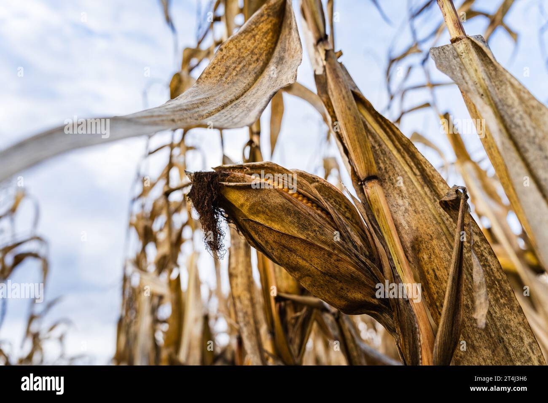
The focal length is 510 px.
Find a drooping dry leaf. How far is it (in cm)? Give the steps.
Position in the image: (453, 283)
Opposite edges: (447, 364), (458, 187)
Apparent size = √((458 − 447)² + (364 − 187)²) = 177 px
Actual size ≈ 15.1 cm
Depth = focal length × actual size ÷ apparent size = 510 × 15.1 ÷ 177 = 43.5 cm
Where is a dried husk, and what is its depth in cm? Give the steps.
Position in the image: (306, 236)
Opposite edges: (218, 169), (393, 323)
Apparent size = √((393 − 218)² + (323 − 169)²) = 233 px
Actual size ≈ 21.6 cm
Depth = focal length × actual size ÷ apparent size = 510 × 21.6 ÷ 233 = 47.3 cm
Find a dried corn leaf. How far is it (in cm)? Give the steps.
Position in the image: (438, 249)
Opposite edges: (350, 78), (514, 364)
Apparent size = √((514 − 350)² + (364 − 78)²) = 330 px
Actual size ≈ 32.0 cm
Depth = focal length × actual size ÷ apparent size = 510 × 32.0 ÷ 330 = 49.5 cm
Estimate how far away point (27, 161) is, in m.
0.29
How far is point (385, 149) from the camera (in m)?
0.55
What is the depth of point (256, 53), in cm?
52.4
